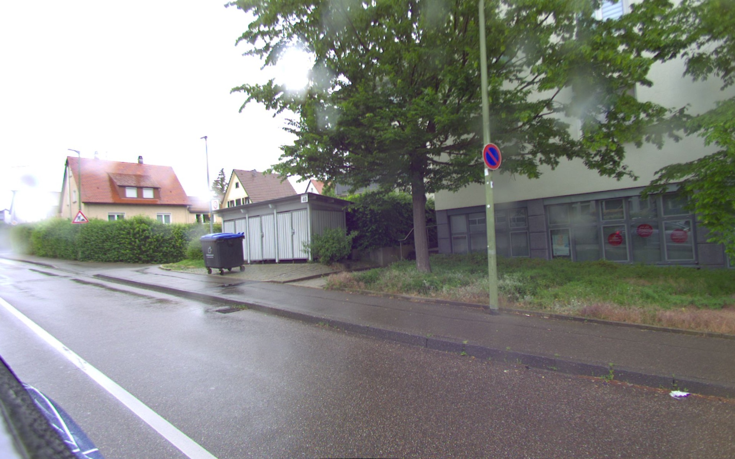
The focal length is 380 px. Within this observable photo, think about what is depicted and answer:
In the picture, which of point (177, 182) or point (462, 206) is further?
point (177, 182)

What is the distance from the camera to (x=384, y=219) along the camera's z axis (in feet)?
44.7

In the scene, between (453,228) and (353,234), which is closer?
(353,234)

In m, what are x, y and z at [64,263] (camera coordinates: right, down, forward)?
(-17.13, 1.96, 22.02)

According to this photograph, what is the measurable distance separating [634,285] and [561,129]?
3.45 meters

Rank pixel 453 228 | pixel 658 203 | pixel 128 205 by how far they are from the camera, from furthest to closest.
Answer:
pixel 128 205 > pixel 453 228 > pixel 658 203

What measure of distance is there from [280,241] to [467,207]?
258 inches

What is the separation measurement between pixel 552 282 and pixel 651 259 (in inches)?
179

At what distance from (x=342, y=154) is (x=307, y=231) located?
3.74 meters

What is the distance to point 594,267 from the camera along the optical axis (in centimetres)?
917

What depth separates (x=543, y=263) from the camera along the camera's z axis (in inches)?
393

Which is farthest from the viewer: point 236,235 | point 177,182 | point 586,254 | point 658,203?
point 177,182

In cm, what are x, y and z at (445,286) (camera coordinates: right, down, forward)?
(167, 113, 764)

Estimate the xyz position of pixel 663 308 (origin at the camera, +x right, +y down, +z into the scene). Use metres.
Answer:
(4.35, 1.12, 5.51)

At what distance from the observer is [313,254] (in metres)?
12.3

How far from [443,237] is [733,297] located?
8.29m

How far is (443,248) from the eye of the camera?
13.4 metres

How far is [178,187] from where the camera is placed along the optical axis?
46.0 m

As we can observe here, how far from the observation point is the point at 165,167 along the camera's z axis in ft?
155

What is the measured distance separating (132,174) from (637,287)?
48664 millimetres

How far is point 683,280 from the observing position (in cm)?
730

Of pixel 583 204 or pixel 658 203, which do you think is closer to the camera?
pixel 658 203

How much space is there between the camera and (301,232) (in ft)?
42.4
